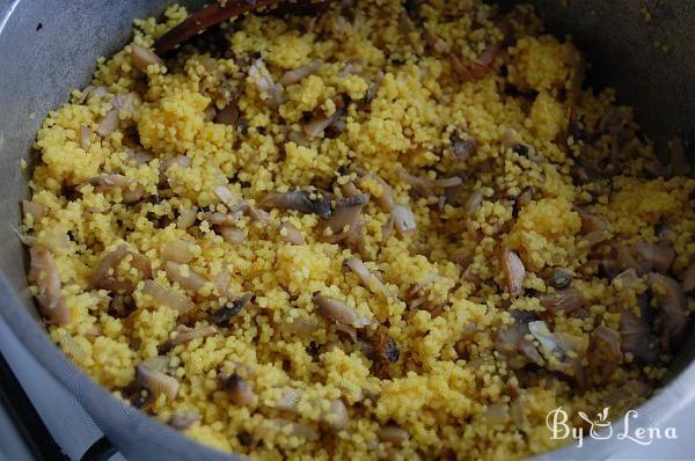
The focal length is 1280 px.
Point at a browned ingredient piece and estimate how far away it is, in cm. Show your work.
Location: (48, 286)
Opposite edges: (36, 247), (59, 324)
Size in pixels = √((59 − 36)² + (324 − 247)²) = 80 px
True size ≈ 2.9 cm
Distance from the camera = focal length × true size ÷ size in pixels = 1280 × 2.9 ÷ 80 = 46.4 cm
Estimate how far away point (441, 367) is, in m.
0.460
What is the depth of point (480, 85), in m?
0.551
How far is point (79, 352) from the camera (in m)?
0.443
